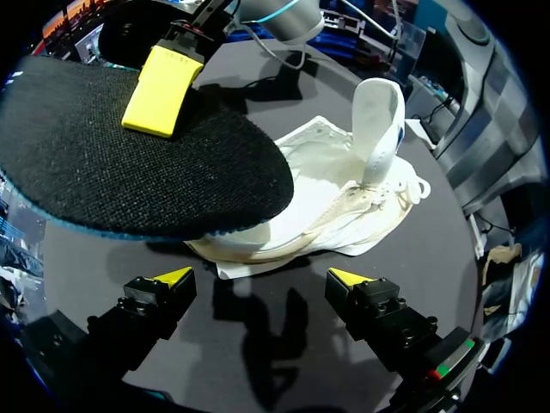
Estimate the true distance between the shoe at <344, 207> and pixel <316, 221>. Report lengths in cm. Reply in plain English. Looks like 2.1 centimeters.
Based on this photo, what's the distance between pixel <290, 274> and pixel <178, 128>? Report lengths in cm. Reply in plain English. Approximately 17.4 centimeters.
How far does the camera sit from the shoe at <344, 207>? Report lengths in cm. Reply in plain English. Roughly 11.4 centimeters.
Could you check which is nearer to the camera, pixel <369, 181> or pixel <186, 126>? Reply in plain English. Closer: pixel <186, 126>
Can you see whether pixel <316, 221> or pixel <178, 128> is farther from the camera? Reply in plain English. It's pixel <316, 221>.
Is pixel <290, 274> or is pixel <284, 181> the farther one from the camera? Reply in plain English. Pixel <290, 274> is further away.
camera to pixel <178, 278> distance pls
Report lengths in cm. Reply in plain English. Around 8.0 centimeters.
